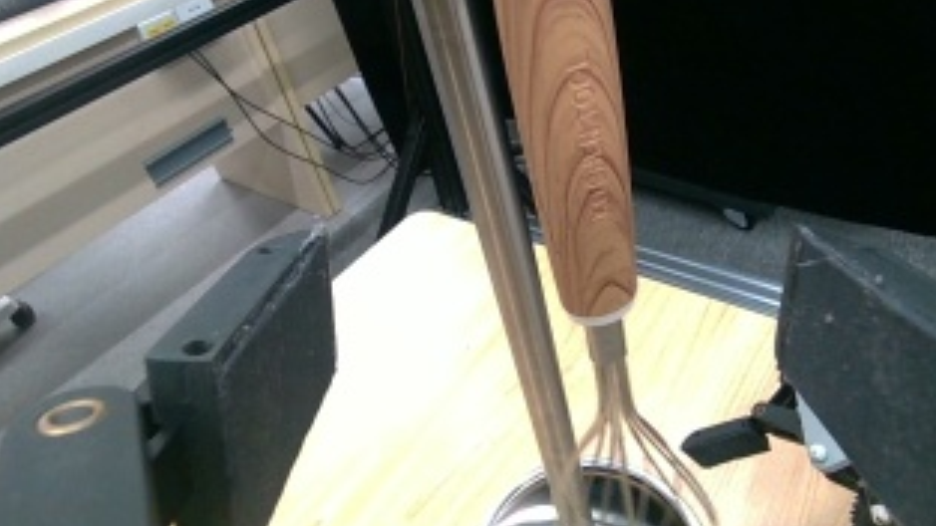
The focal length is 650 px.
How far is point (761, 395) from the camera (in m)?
0.454
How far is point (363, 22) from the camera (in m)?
1.379
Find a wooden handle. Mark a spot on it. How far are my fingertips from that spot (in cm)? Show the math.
Where the fingertips would meet: pixel (547, 267), depth ≈ 11.2 cm
Wooden handle: pixel (554, 25), depth ≈ 11.8 cm
Ahead = object depth − fingertip depth = 11.8 − 11.2 = 0.6 cm
Right of the fingertips ≈ 0.2 cm
Down from the fingertips ≈ -4.4 cm
Total distance = √(ahead² + right² + down²) = √(0.6² + 0.2² + (-4.4)²) = 4.4 cm
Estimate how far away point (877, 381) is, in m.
0.079
